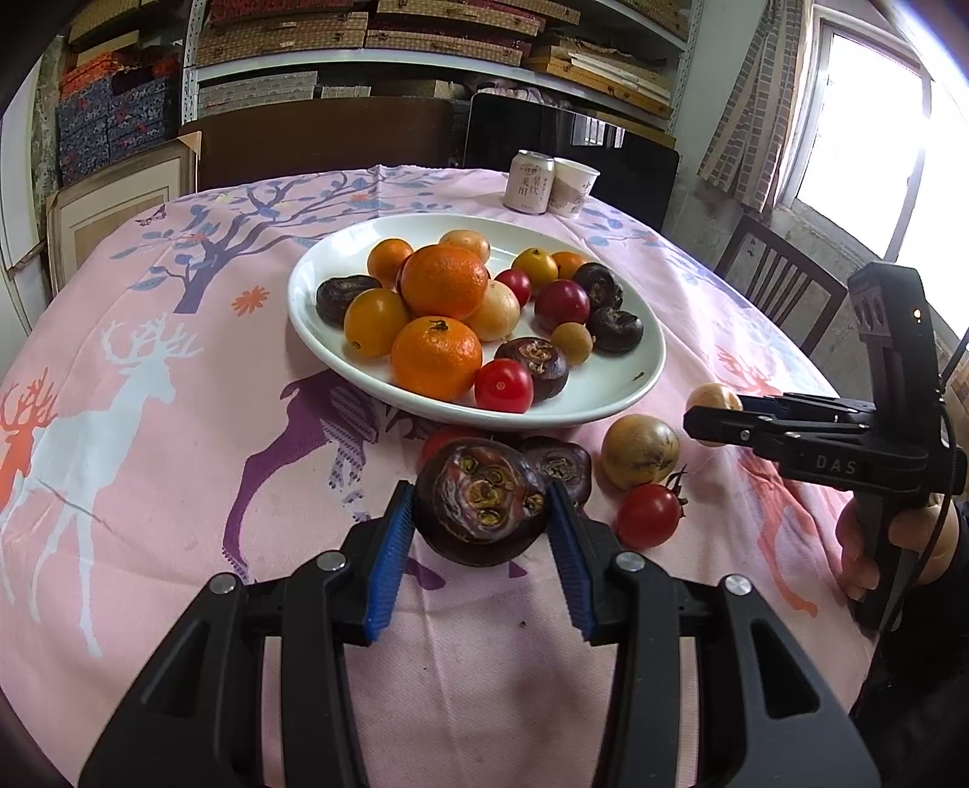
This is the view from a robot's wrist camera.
Operator: need width of the dark fruit at (479, 496)
Robot: 39 mm
Operator: Which is closer to where the photo was taken from, the plate or the dark fruit at (479, 496)?
Robot: the dark fruit
Operator: Which is more close to camera, the paper cup or the cherry tomato at (502, 384)?
Robot: the cherry tomato
